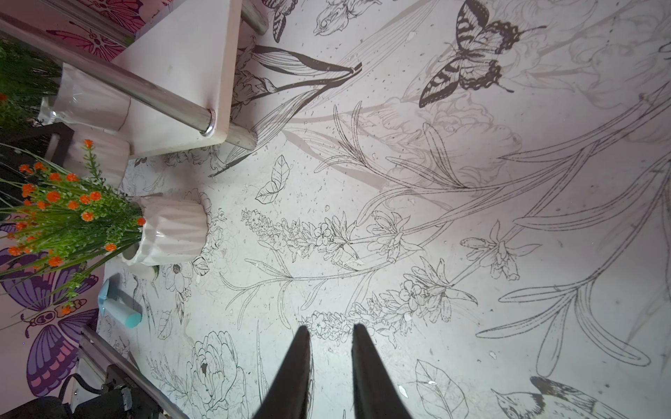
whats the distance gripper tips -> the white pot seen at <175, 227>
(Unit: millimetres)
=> 309 millimetres, roughly.
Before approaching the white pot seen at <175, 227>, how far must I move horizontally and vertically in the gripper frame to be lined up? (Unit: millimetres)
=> Shift 211 millimetres left and 81 millimetres down.
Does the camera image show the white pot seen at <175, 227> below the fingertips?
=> No.
